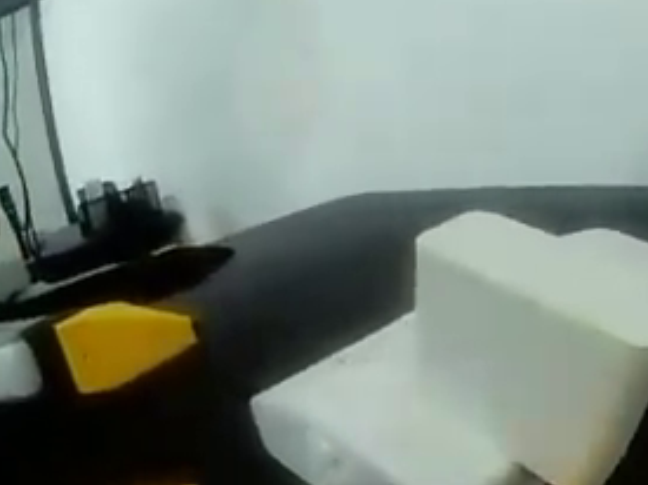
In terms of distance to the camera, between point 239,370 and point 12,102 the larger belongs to point 12,102.
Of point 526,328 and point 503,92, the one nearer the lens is point 526,328.
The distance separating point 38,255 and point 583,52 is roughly 128 centimeters.
